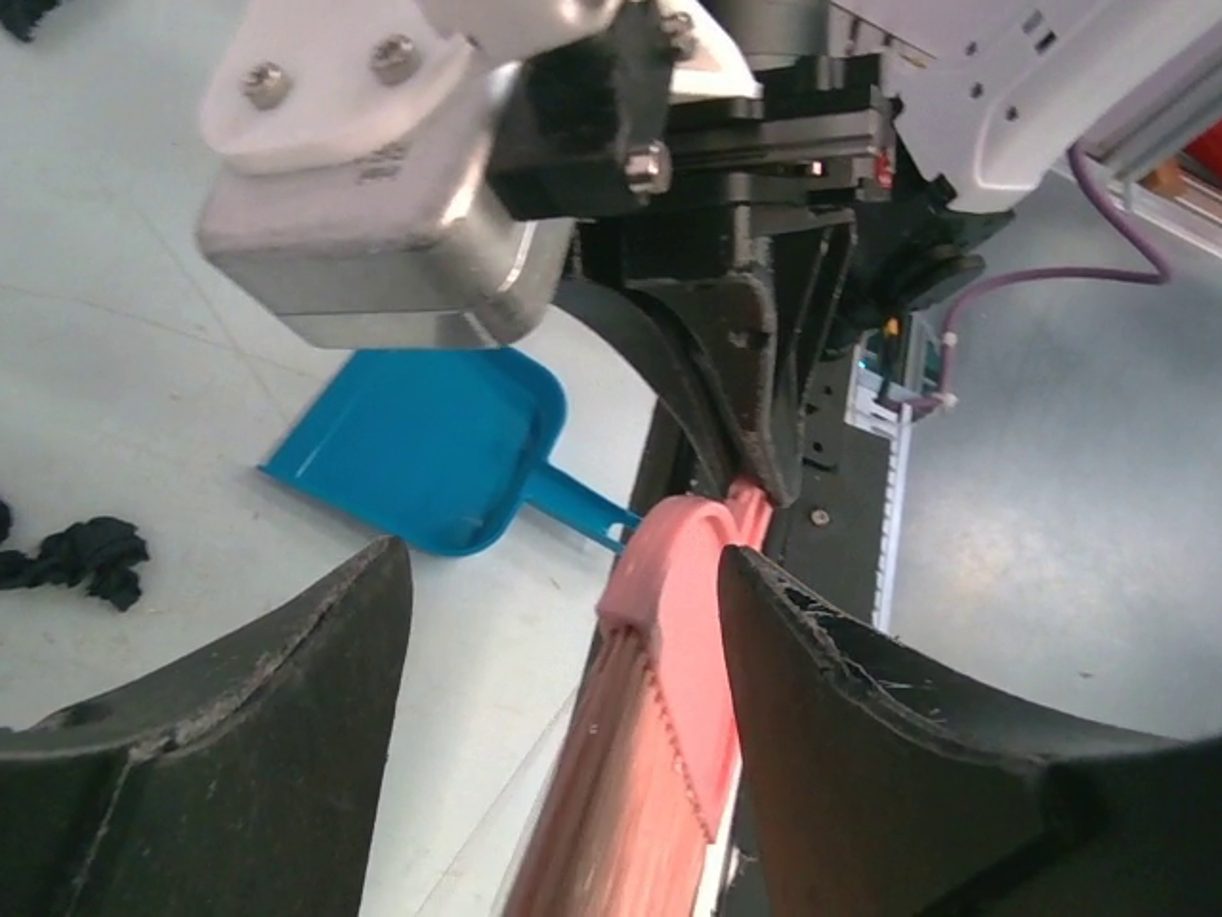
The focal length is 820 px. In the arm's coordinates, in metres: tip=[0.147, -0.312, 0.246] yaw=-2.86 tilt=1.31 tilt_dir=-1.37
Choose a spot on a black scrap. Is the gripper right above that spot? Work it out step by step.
Black scrap: pixel (92, 553)
Where the gripper would land: (408, 717)
Gap right in the image ≈ -0.134 m
Gap up in the image ≈ 0.059 m
Image right, in the arm's axes = (cos(yaw), sin(yaw)) = (cos(-2.86), sin(-2.86)) = (-0.961, -0.278)
Image up, in the arm's axes = (-sin(yaw), cos(yaw)) = (0.278, -0.961)
Move = gap right * image right + gap up * image up = -0.134 * (-0.961, -0.278) + 0.059 * (0.278, -0.961) = (0.145, -0.019) m
New position = tip + move = (0.147, -0.312) + (0.145, -0.019) = (0.292, -0.331) m
Distance to move = sqrt(0.145^2 + (-0.019)^2) = 0.146 m
Lined up (within 0.02 m)? 0.146 >= 0.02, so no
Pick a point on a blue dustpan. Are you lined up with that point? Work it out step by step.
Blue dustpan: pixel (422, 438)
Where the gripper would land: (408, 717)
Gap right in the image ≈ -0.003 m
Gap up in the image ≈ 0.134 m
Image right, in the arm's axes = (cos(yaw), sin(yaw)) = (cos(-2.86), sin(-2.86)) = (-0.961, -0.278)
Image up, in the arm's axes = (-sin(yaw), cos(yaw)) = (0.278, -0.961)
Move = gap right * image right + gap up * image up = -0.003 * (-0.961, -0.278) + 0.134 * (0.278, -0.961) = (0.040, -0.128) m
New position = tip + move = (0.147, -0.312) + (0.040, -0.128) = (0.187, -0.440) m
Distance to move = sqrt(0.040^2 + (-0.128)^2) = 0.134 m
Lined up (within 0.02 m)? 0.134 >= 0.02, so no
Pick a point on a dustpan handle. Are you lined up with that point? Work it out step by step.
Dustpan handle: pixel (558, 495)
Where the gripper would land: (408, 717)
Gap right in the image ≈ 0.064 m
Gap up in the image ≈ 0.104 m
Image right, in the arm's axes = (cos(yaw), sin(yaw)) = (cos(-2.86), sin(-2.86)) = (-0.961, -0.278)
Image up, in the arm's axes = (-sin(yaw), cos(yaw)) = (0.278, -0.961)
Move = gap right * image right + gap up * image up = 0.064 * (-0.961, -0.278) + 0.104 * (0.278, -0.961) = (-0.033, -0.118) m
New position = tip + move = (0.147, -0.312) + (-0.033, -0.118) = (0.114, -0.430) m
Distance to move = sqrt((-0.033)^2 + (-0.118)^2) = 0.123 m
Lined up (within 0.02 m)? 0.123 >= 0.02, so no
